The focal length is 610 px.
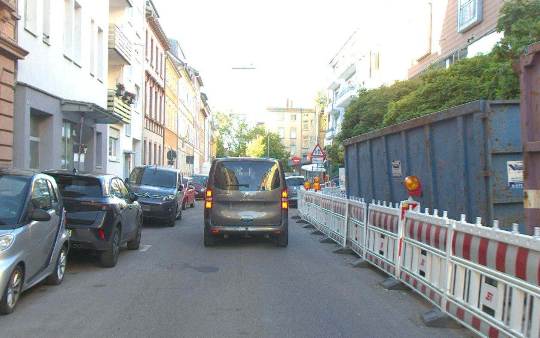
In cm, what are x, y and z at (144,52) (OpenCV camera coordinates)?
(-747, -662, 3640)

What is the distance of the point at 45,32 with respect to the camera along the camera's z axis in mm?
18107

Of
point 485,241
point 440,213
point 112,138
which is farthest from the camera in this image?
point 112,138

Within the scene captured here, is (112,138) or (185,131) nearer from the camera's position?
(112,138)

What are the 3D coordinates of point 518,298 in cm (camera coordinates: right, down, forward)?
(209, 103, 509)

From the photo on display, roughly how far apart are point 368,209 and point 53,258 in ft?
18.1

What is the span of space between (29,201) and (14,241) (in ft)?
2.23

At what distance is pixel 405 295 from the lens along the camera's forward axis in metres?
8.13

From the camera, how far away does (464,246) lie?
6367 millimetres

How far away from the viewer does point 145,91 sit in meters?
38.1

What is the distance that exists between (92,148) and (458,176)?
1722 centimetres

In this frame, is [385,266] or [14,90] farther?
[14,90]

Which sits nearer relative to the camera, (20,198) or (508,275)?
(508,275)

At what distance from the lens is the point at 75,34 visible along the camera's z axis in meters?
21.7

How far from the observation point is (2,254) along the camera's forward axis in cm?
669

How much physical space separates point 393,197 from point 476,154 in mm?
3085

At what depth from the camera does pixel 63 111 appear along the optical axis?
18.3 m

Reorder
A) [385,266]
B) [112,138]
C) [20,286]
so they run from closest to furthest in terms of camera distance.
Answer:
1. [20,286]
2. [385,266]
3. [112,138]

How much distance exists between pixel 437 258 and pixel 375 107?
1673cm

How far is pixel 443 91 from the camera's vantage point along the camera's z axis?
15998 mm

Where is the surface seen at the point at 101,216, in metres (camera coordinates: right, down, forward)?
(-2.73, 0.73, 9.86)

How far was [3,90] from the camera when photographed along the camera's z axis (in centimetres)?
1396

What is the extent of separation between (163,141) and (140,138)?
1072 centimetres
